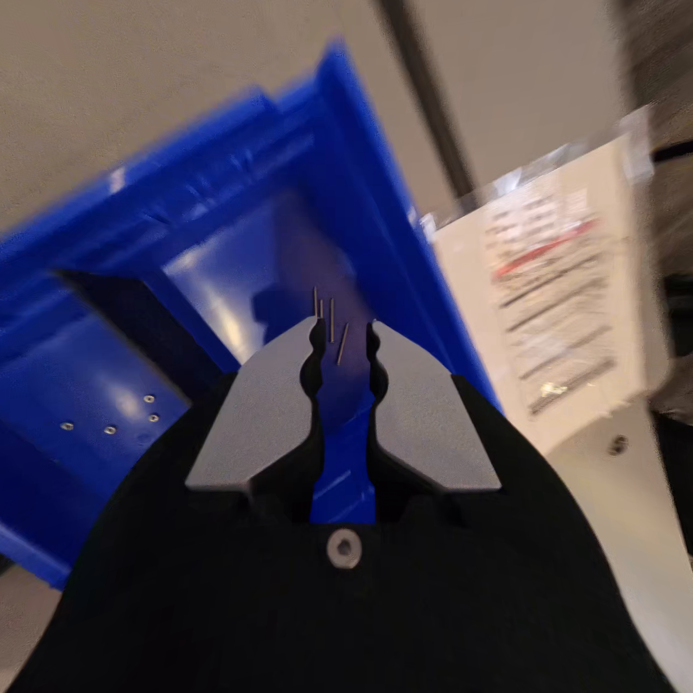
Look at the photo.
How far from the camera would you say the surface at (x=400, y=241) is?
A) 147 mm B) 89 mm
A
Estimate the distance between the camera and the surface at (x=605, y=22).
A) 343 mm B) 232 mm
B
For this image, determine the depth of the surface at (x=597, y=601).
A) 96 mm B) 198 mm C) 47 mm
C
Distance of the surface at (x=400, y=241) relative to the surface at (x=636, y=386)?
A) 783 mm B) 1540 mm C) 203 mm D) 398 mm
D
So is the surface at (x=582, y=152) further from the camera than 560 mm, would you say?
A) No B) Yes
A
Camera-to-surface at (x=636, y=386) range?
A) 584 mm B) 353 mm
B
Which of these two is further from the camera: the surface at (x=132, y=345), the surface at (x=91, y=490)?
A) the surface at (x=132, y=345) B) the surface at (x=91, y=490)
B
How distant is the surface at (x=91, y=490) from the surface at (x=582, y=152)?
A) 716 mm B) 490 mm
B
